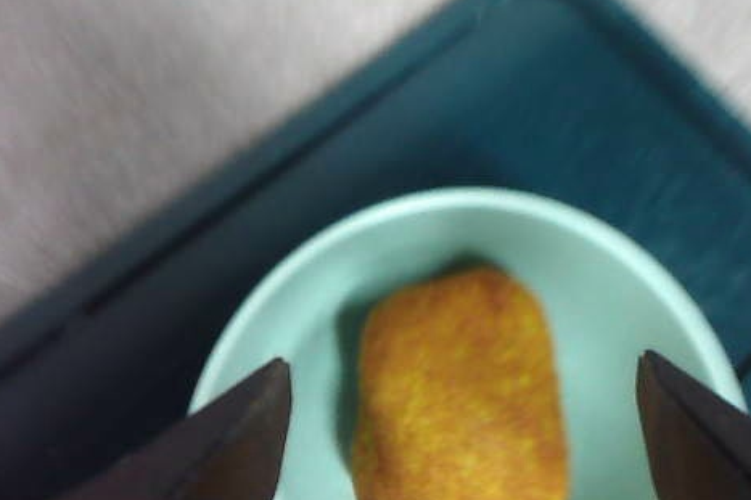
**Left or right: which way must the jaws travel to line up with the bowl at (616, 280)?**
My answer: right.

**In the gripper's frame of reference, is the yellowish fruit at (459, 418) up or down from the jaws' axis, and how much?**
You'd move 3.5 cm down.

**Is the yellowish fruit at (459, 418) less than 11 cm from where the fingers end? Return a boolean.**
True

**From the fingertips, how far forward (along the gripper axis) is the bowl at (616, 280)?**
Around 6.1 cm to go.

